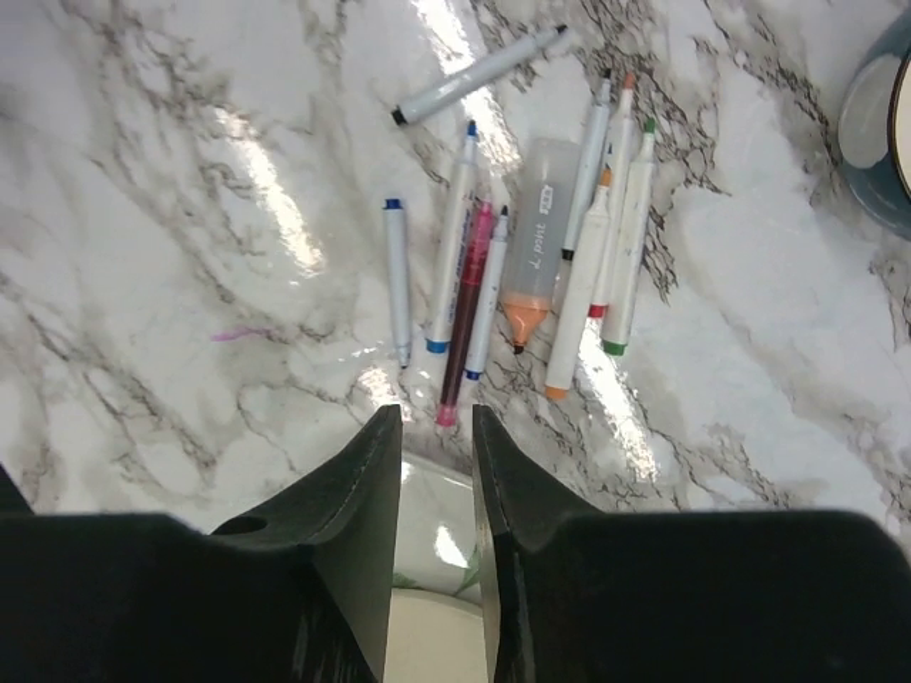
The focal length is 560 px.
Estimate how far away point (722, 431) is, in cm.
29.4
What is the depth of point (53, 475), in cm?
32.0
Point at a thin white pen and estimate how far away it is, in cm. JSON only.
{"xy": [478, 347], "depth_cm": 28.2}
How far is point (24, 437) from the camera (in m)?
0.32
